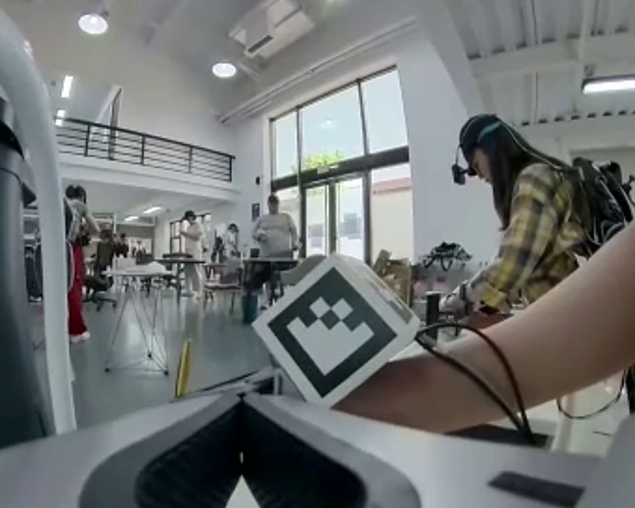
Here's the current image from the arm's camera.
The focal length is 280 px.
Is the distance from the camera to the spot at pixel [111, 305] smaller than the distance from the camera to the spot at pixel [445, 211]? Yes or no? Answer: Yes.
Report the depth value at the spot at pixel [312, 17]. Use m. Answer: Approximately 4.25 m.
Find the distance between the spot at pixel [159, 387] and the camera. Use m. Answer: Approximately 1.31 m.
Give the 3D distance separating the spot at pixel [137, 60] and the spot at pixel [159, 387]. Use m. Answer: Approximately 5.92 m.
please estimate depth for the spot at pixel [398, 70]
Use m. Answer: Approximately 4.21 m.
